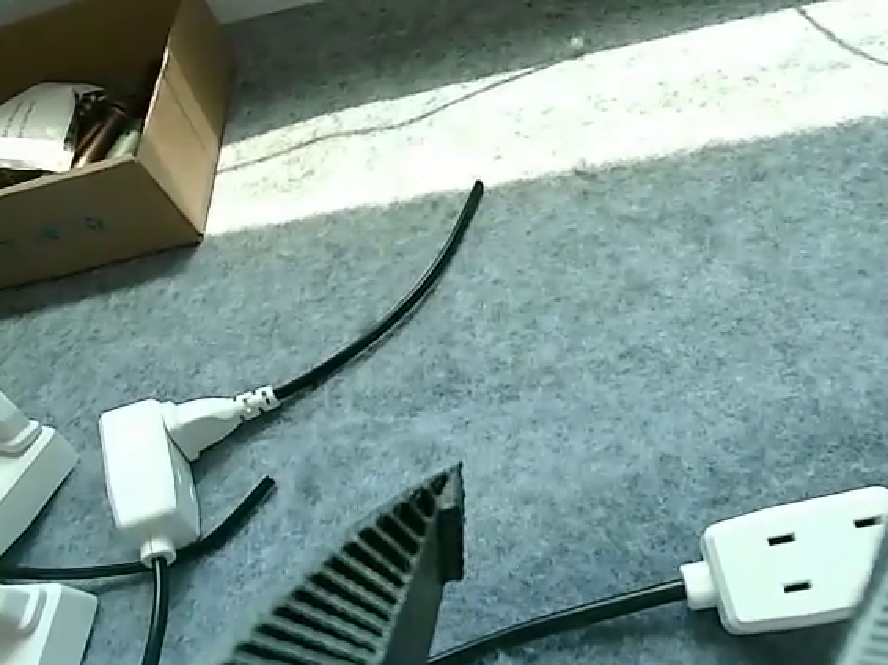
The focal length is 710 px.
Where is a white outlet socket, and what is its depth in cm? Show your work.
Pixel: (794, 557)
Endpoints: (782, 506), (807, 626)
Size in pixels = sqrt((807 - 782)^2 + (626 - 506)^2) = 123 px
Actual size: about 3.0 cm
Distance from the camera = focal length * actual size / size in pixels = 710 * 3.0 / 123 = 17.3 cm
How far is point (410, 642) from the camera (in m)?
0.100
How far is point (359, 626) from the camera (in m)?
0.092
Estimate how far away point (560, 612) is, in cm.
20.1
